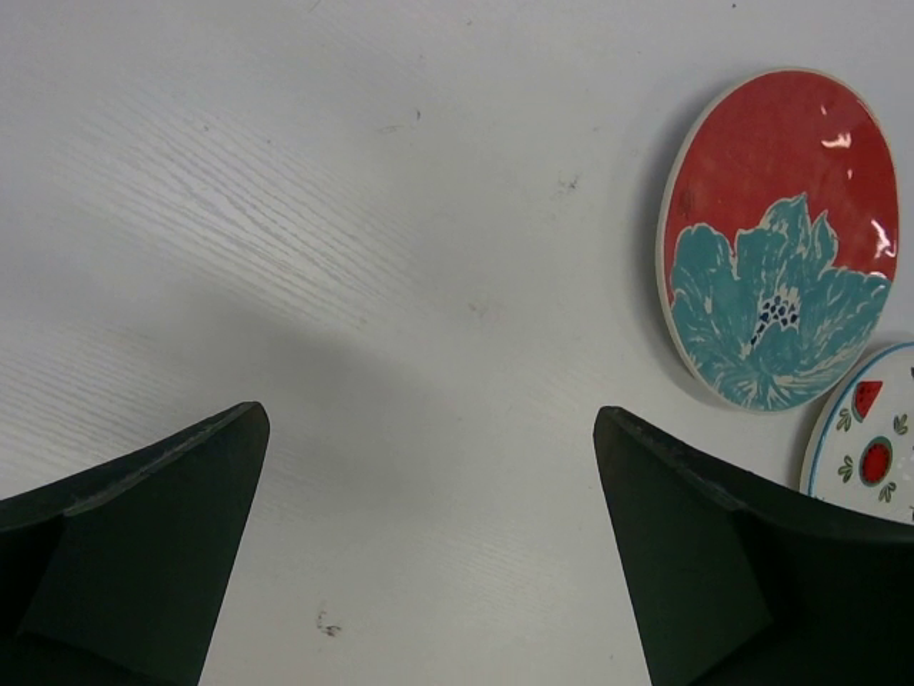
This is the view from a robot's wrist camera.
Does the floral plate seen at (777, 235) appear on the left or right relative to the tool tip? Right
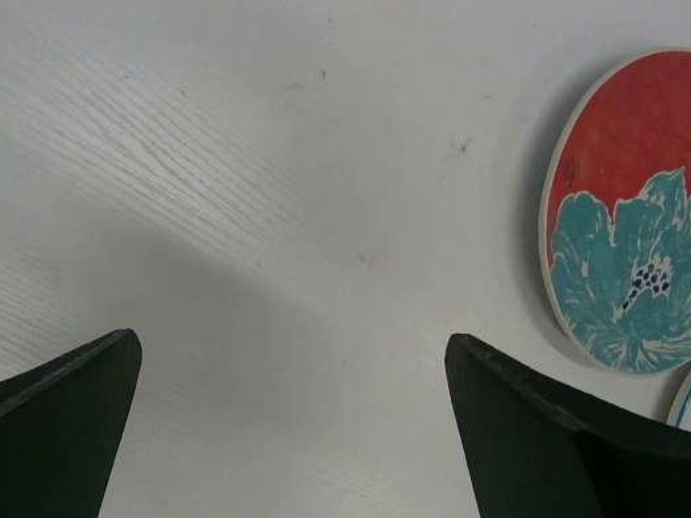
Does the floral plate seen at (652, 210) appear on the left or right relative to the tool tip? Right
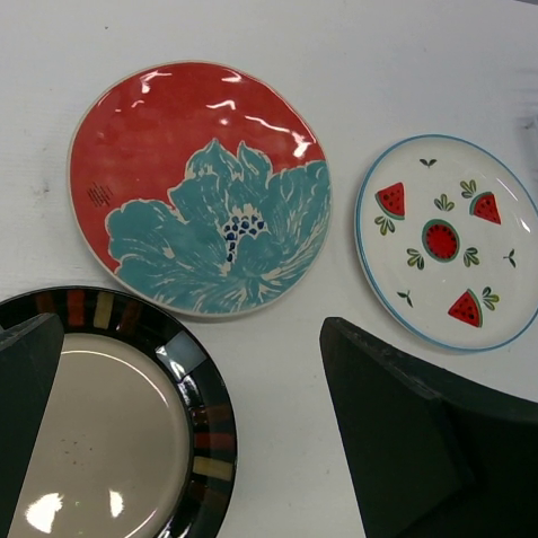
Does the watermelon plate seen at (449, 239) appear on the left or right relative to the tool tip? Right
